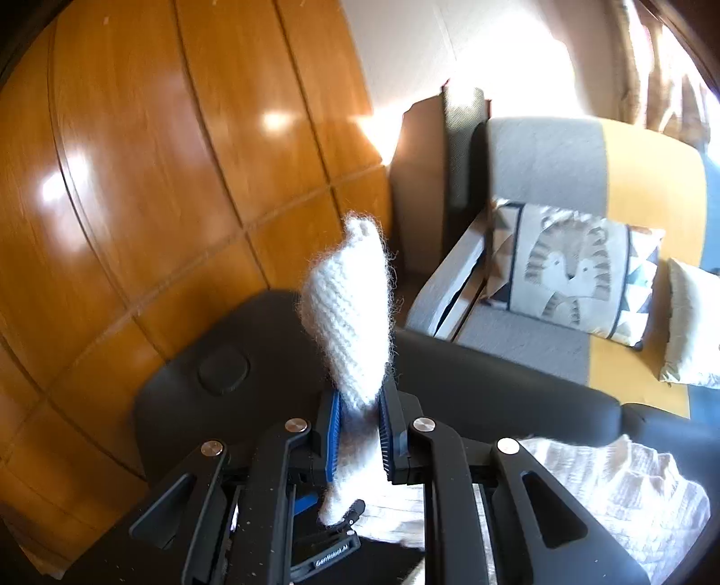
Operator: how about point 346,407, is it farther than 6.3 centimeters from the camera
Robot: yep
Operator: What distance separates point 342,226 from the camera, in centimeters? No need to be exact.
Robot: Looks like 104 centimeters.
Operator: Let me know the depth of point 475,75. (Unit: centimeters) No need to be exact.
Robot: 67 centimeters from the camera.
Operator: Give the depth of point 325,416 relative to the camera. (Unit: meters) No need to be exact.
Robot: It's roughly 0.08 meters from the lens.
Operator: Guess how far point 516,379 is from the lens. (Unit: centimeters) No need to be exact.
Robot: Maybe 34 centimeters.
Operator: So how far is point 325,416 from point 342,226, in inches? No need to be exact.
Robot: Around 40 inches.
